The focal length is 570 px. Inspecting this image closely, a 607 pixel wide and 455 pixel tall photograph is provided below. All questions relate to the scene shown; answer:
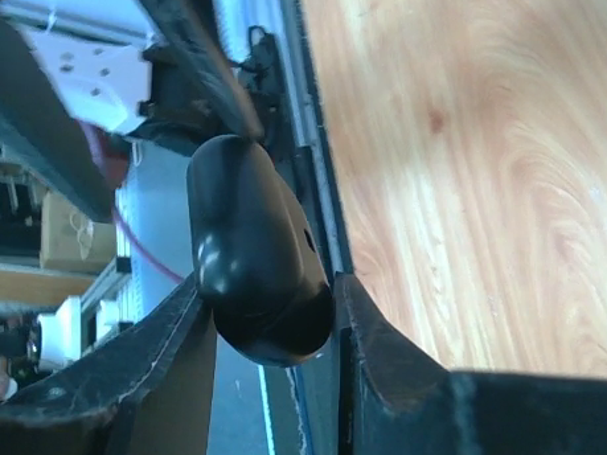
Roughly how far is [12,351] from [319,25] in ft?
2.985

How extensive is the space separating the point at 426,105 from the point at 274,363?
0.316 metres

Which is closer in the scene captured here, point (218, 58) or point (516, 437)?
point (516, 437)

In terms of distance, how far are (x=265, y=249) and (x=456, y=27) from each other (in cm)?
32.5

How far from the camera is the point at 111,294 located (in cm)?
100.4

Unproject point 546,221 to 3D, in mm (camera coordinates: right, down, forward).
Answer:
(135, -3, 318)

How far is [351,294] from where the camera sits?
4.80 inches

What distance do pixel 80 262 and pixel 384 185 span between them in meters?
3.733

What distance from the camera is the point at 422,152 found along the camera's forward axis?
0.404 metres

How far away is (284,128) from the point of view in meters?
0.552

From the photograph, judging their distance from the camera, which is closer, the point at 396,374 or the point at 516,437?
the point at 516,437

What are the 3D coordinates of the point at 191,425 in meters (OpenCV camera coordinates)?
(-0.023, 0.040, 0.114)

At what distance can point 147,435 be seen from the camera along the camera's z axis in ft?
0.265

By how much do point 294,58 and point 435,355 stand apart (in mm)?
327

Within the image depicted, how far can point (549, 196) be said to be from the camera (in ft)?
1.045

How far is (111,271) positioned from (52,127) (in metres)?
0.856

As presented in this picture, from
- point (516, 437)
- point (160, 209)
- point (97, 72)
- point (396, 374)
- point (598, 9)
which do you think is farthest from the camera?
point (160, 209)

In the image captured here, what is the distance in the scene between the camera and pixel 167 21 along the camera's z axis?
0.125 metres

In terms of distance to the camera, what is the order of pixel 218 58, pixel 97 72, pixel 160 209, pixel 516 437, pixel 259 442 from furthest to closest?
pixel 160 209 → pixel 259 442 → pixel 97 72 → pixel 218 58 → pixel 516 437

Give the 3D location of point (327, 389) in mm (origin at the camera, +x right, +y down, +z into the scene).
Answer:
(19, 133, 470)

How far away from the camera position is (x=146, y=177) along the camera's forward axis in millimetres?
918

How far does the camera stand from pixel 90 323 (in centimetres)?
110.7

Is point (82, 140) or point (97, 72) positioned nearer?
point (82, 140)
